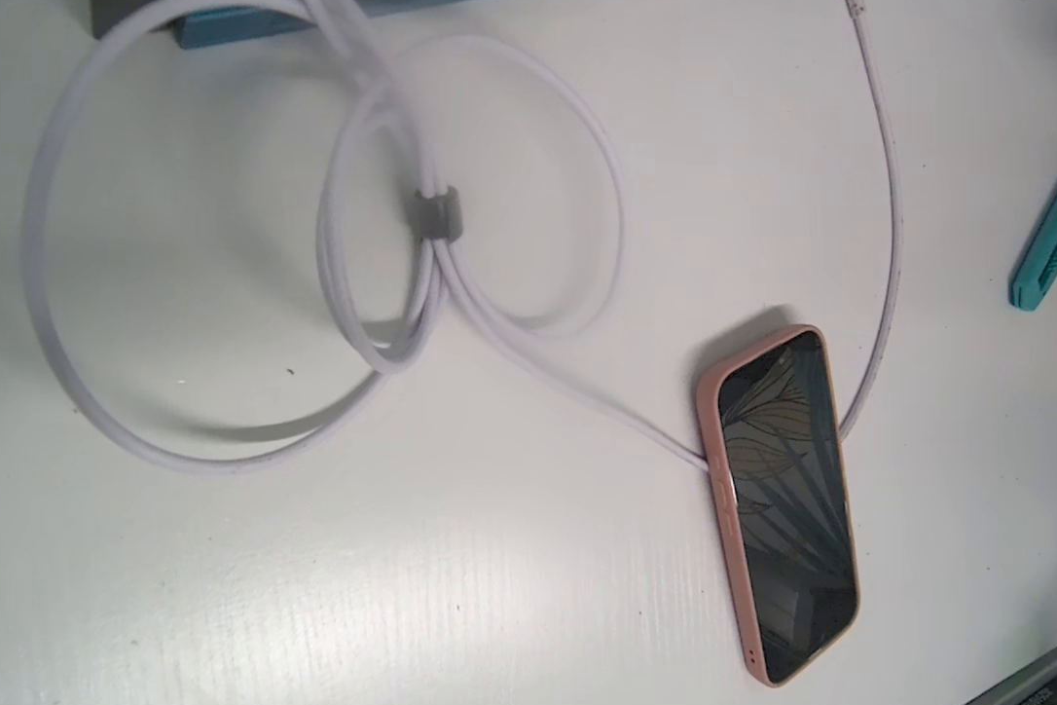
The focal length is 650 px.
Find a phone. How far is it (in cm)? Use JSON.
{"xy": [763, 394], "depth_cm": 28.8}
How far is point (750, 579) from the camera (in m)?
0.291
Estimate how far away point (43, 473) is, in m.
0.174
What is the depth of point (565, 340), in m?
0.249
